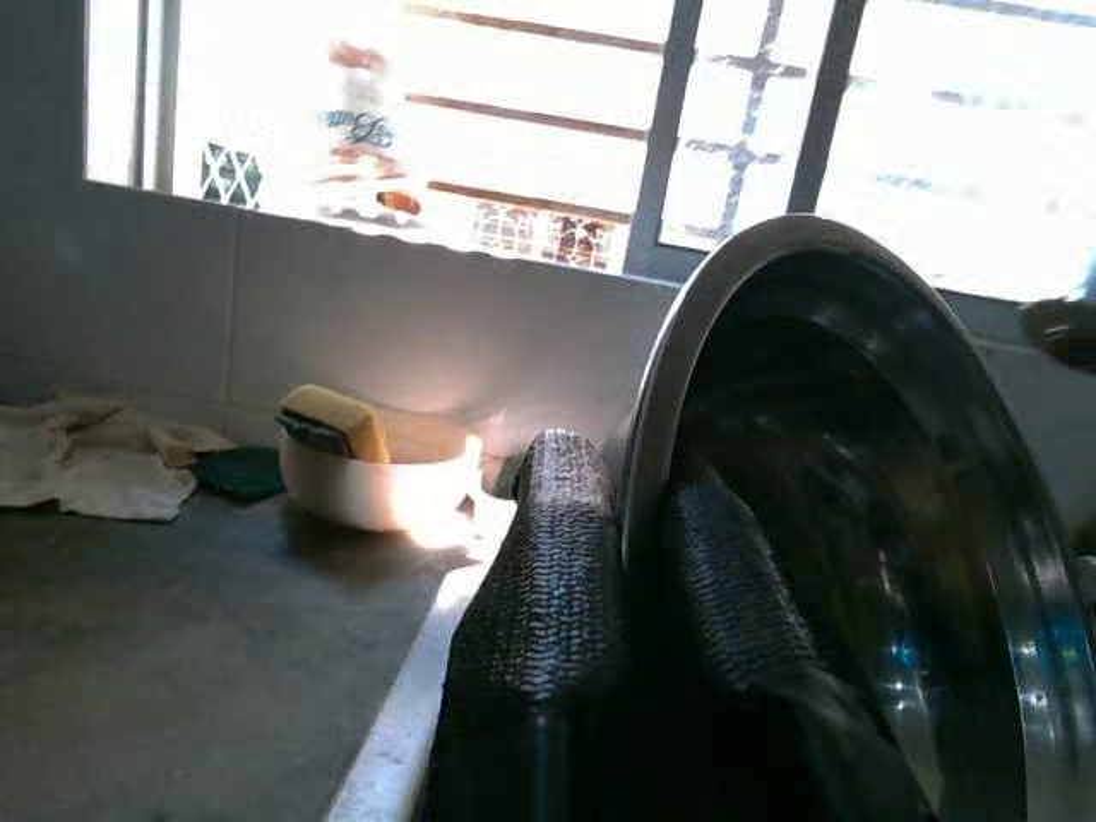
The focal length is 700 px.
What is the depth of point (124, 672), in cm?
29.8
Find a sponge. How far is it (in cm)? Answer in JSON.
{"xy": [333, 423], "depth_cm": 43.3}
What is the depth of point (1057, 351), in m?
0.28
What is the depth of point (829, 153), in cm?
60.7
